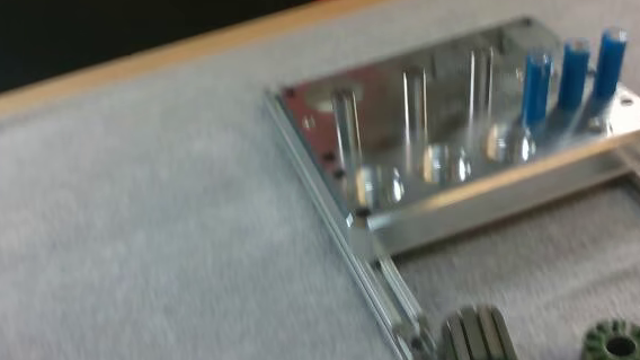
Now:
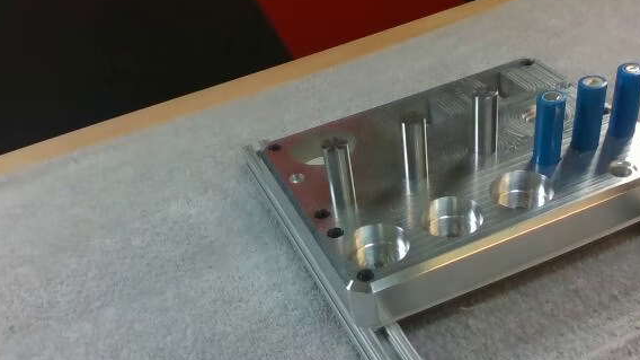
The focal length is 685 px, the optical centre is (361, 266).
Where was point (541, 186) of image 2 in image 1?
[525, 141]
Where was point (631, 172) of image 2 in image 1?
[607, 132]
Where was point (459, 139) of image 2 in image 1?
[457, 93]
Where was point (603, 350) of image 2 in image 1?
[566, 289]
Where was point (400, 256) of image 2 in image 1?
[396, 199]
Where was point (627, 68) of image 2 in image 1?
[611, 32]
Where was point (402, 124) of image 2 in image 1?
[404, 77]
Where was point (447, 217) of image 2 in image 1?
[440, 165]
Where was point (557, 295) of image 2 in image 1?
[533, 239]
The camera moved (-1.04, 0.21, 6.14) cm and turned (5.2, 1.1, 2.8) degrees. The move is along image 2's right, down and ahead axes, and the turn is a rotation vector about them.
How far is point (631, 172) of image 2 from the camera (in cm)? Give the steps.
In image 1: (607, 132)
Lens distortion: small
With the camera's turn undone = (607, 132) rotated by (-5.2, -1.1, -2.8) degrees = (584, 185)
Parallax in x = 584 - 631 = -47 px
Pixels from centre = 584 - 361 = 223 px
Depth = (focal length * move right - pixels from centre * move ahead) / parallax = (685 * (-1.04) - 223 * 6.14) / (-47) = (-712.4 - 1369.22) / (-47) = -2081.62 / (-47) = 44.3 cm
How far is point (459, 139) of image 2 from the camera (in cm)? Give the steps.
In image 1: (457, 93)
Lens distortion: small
With the camera's turn undone = (457, 93) rotated by (-5.2, -1.1, -2.8) degrees = (435, 154)
Parallax in x = 435 - 459 = -24 px
Pixels from centre = 435 - 361 = 74 px
Depth = (focal length * move right - pixels from centre * move ahead) / parallax = (685 * (-1.04) - 74 * 6.14) / (-24) = (-712.4 - 454.36) / (-24) = -1166.76 / (-24) = 48.6 cm
